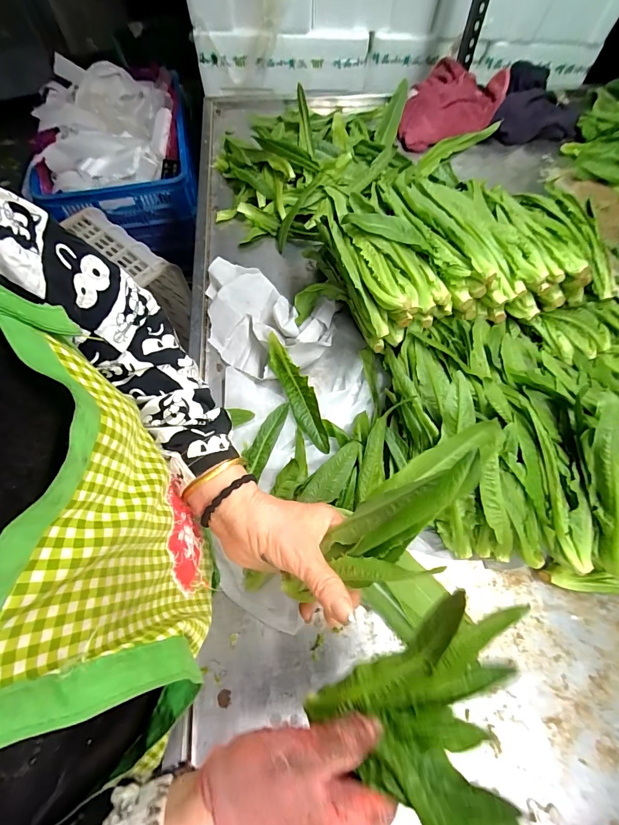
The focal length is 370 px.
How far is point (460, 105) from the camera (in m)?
0.726
